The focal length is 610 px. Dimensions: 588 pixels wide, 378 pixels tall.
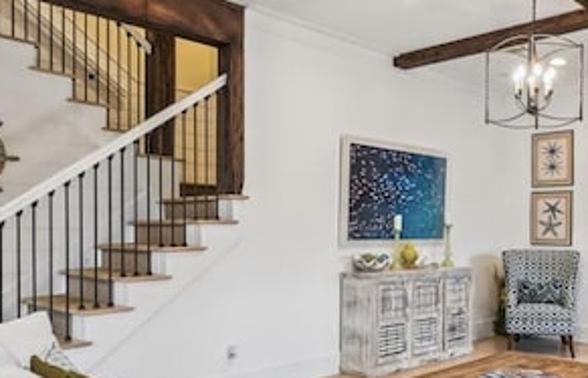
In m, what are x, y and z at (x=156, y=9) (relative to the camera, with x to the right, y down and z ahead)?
(-0.81, -1.12, 4.18)

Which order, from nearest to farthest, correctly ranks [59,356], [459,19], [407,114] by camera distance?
1. [59,356]
2. [459,19]
3. [407,114]

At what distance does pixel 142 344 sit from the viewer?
4074 millimetres

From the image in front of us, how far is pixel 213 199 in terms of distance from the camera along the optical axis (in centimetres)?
463

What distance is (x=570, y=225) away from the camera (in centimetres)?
611

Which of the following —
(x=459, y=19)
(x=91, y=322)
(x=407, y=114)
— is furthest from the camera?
(x=407, y=114)

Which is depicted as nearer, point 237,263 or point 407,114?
point 237,263

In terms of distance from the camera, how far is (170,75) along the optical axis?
5668 mm

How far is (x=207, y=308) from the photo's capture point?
437 cm

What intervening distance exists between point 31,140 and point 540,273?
15.0 feet

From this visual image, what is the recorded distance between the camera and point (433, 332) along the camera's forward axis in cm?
525

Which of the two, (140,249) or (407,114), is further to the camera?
(407,114)

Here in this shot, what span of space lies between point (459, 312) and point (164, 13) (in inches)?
137

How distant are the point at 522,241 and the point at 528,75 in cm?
379

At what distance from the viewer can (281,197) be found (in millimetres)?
4807

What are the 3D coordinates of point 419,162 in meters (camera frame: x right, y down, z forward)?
(1.21, -0.25, 5.75)

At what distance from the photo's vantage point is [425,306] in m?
5.21

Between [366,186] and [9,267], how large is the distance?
104 inches

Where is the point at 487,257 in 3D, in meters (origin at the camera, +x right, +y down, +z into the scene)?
(2.16, 0.76, 6.50)

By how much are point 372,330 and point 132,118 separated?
2.72 m

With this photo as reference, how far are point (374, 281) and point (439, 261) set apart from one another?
4.43 feet

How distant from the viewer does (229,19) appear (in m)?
4.55

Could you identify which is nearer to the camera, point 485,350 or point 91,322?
point 91,322
